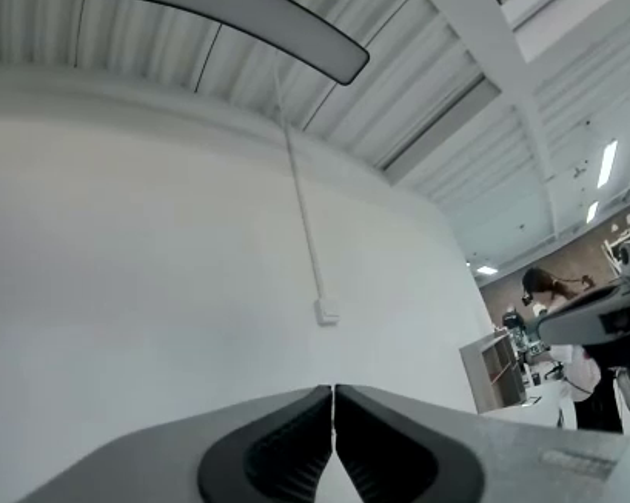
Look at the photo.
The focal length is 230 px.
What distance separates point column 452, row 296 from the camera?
155cm
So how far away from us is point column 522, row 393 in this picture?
127cm
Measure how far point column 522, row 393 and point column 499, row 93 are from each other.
233cm
